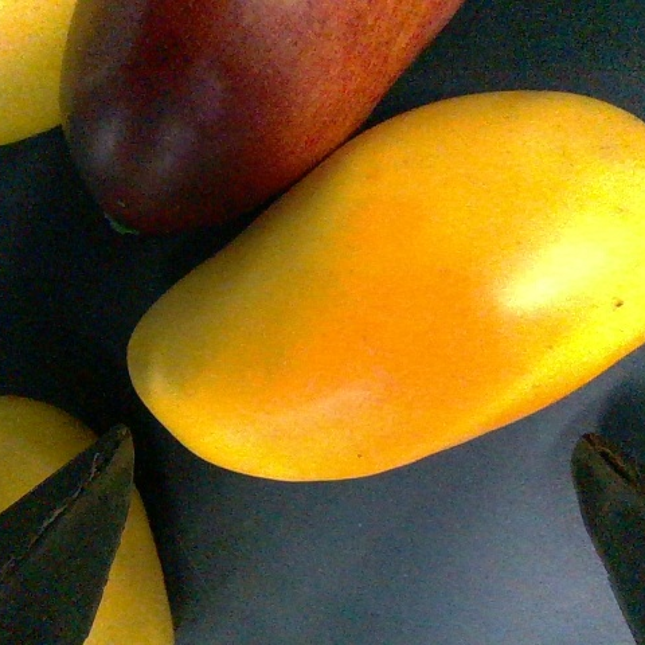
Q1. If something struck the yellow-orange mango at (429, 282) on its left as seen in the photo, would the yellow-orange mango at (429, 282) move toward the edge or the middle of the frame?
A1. the edge

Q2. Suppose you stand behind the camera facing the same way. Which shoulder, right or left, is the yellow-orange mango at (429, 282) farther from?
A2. left

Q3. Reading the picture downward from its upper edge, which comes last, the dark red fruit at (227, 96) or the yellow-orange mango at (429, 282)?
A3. the yellow-orange mango

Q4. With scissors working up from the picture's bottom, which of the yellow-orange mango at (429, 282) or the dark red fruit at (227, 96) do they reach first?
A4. the yellow-orange mango

